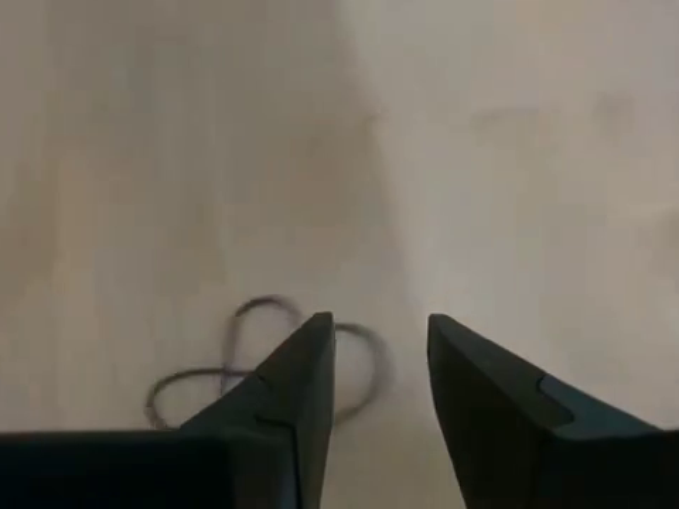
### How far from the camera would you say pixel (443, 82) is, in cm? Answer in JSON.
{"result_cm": 22.7}

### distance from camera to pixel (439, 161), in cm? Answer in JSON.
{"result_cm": 21.1}

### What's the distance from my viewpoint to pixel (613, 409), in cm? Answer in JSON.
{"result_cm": 6.8}

